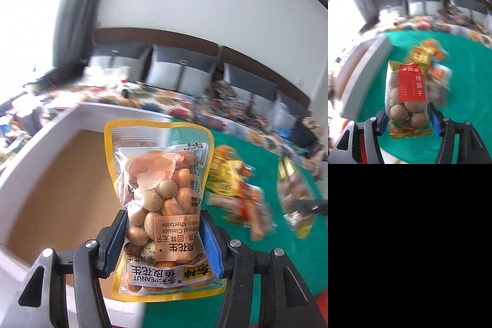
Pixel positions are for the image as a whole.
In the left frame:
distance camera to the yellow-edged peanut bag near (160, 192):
10.4 centimetres
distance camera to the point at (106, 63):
113.7 centimetres
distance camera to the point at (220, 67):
120.4 centimetres
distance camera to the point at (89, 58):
123.6 centimetres
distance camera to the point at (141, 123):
13.5 centimetres
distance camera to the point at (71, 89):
100.0 centimetres
